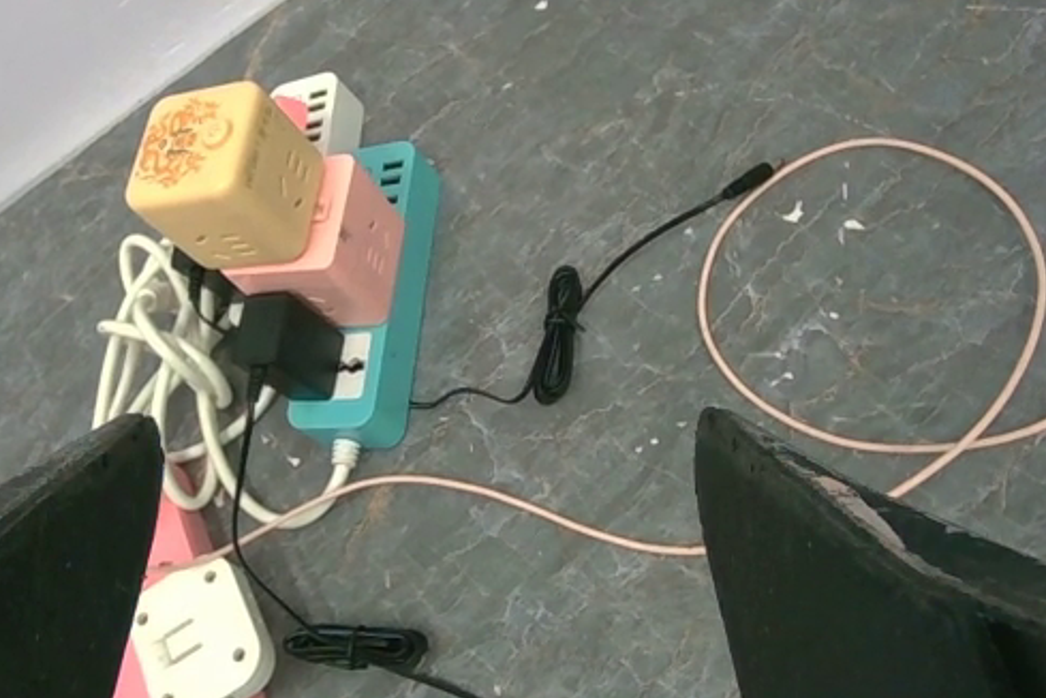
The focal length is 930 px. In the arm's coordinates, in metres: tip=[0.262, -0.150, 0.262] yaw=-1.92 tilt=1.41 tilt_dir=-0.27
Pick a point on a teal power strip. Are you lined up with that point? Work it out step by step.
Teal power strip: at (362, 416)
Where the gripper would land, going straight down: (724, 658)
Error right in the picture ≈ -0.140 m
Error up in the picture ≈ 0.113 m
Picture right, in the arm's axes = (cos(yaw), sin(yaw)) = (cos(-1.92), sin(-1.92)) = (-0.342, -0.940)
Picture up, in the arm's axes = (-sin(yaw), cos(yaw)) = (0.940, -0.342)
Move = error right × picture right + error up × picture up = -0.140 × (-0.342, -0.940) + 0.113 × (0.940, -0.342) = (0.154, 0.093) m
Target = tip + move = (0.262, -0.150) + (0.154, 0.093) = (0.416, -0.057) m
Distance to move = √(0.154² + 0.093²) = 0.180 m
Lined up (within 0.02 m)? 0.180 ≥ 0.02, so no
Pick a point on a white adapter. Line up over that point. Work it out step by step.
White adapter: at (197, 624)
Where the gripper would land, going straight down: (724, 658)
Error right in the picture ≈ -0.213 m
Error up in the picture ≈ 0.025 m
Picture right, in the arm's axes = (cos(yaw), sin(yaw)) = (cos(-1.92), sin(-1.92)) = (-0.342, -0.940)
Picture up, in the arm's axes = (-sin(yaw), cos(yaw)) = (0.940, -0.342)
Move = error right × picture right + error up × picture up = -0.213 × (-0.342, -0.940) + 0.025 × (0.940, -0.342) = (0.096, 0.192) m
Target = tip + move = (0.262, -0.150) + (0.096, 0.192) = (0.358, 0.042) m
Distance to move = √(0.096² + 0.192²) = 0.215 m
Lined up before the move (within 0.02 m)? 0.215 ≥ 0.02, so no
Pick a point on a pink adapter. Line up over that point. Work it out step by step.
Pink adapter: at (343, 272)
Where the gripper would land, going straight down: (724, 658)
Error right in the picture ≈ -0.124 m
Error up in the picture ≈ 0.159 m
Picture right, in the arm's axes = (cos(yaw), sin(yaw)) = (cos(-1.92), sin(-1.92)) = (-0.342, -0.940)
Picture up, in the arm's axes = (-sin(yaw), cos(yaw)) = (0.940, -0.342)
Move = error right × picture right + error up × picture up = -0.124 × (-0.342, -0.940) + 0.159 × (0.940, -0.342) = (0.192, 0.062) m
Target = tip + move = (0.262, -0.150) + (0.192, 0.062) = (0.454, -0.088) m
Distance to move = √(0.192² + 0.062²) = 0.202 m
Lined up before the move (within 0.02 m)? 0.202 ≥ 0.02, so no
